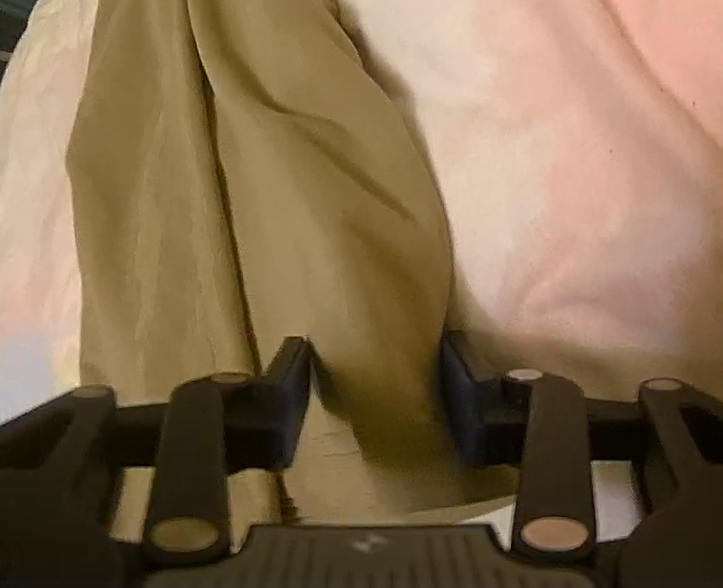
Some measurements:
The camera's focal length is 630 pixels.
Q1. Estimate, in the real 3D scene, the distance from the spot at pixel (546, 256) to the spot at pixel (259, 117). [cm]
A1. approximately 10.2 cm

Q2. Work out how far the spot at pixel (546, 256) is from the camera's viewpoint. [cm]
A2. approximately 14.4 cm

Q3. From the camera, how far is the spot at pixel (13, 183), in cm?
A3. approximately 52.0 cm

Q4. How much more depth does the spot at pixel (20, 49) have than the spot at pixel (479, 136), in cm?
A4. approximately 43.6 cm

Q5. Looking from the camera, how much further away is the spot at pixel (259, 117) than the spot at pixel (621, 423), in cm?
A5. approximately 10.9 cm

